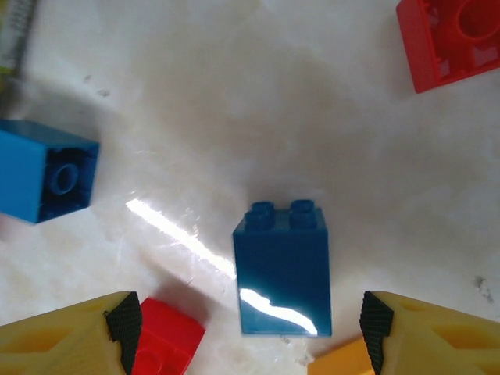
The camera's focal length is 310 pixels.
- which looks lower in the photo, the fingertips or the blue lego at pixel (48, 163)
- The fingertips
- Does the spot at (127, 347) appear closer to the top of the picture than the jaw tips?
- No
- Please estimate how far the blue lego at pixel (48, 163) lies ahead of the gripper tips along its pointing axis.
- About 41 millimeters
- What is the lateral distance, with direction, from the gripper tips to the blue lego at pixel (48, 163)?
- 78 millimeters left
